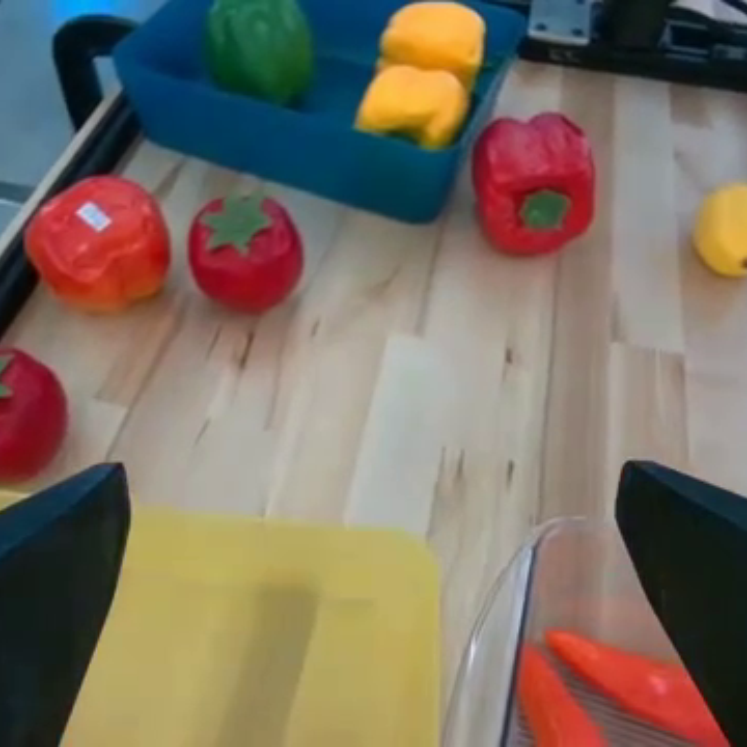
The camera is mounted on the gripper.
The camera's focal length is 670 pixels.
**Question:** What should the robot do to move the green pepper at pixel <256, 34> to where the blue bin at pixel <297, 146> is? Give the distances along the camera's left/right, up/down and forward/back.
**Answer:** Right by 0.030 m, down by 0.090 m, back by 0.030 m

**Question:** Should the gripper be moved down or up in the picture so that it moves away from the yellow bin at pixel <270, 644>?
**Answer:** Up

**Question:** Moving the gripper 0.2 m ahead, are its fingertips left short of the yellow bell pepper at pixel <418, 100>? Reply YES or NO.
**Answer:** YES

**Question:** Looking at this image, would you say the gripper sits to the right of the yellow bell pepper at pixel <418, 100>? Reply YES or NO.
**Answer:** NO

**Question:** If the gripper were moved 0.07 m forward, would its fingertips pass beyond the yellow bin at pixel <270, 644>? Reply YES or NO.
**Answer:** NO

**Question:** The yellow bin at pixel <270, 644> won't move. To reach it, does the yellow bell pepper at pixel <418, 100> go up or down in the image?
**Answer:** Down

**Question:** Direction check: does moving the yellow bin at pixel <270, 644> to the yellow bell pepper at pixel <418, 100> mean going left or right in the image?
**Answer:** Right

